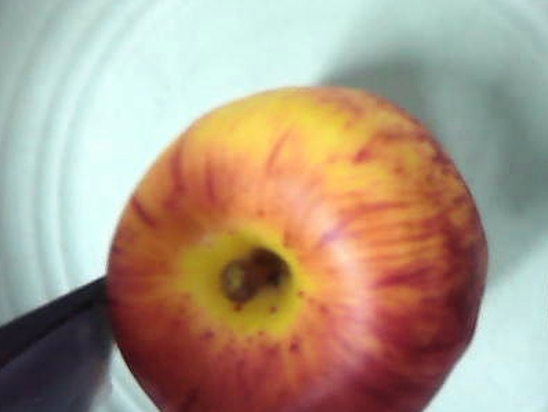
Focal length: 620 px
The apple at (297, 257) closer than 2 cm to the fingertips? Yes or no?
No
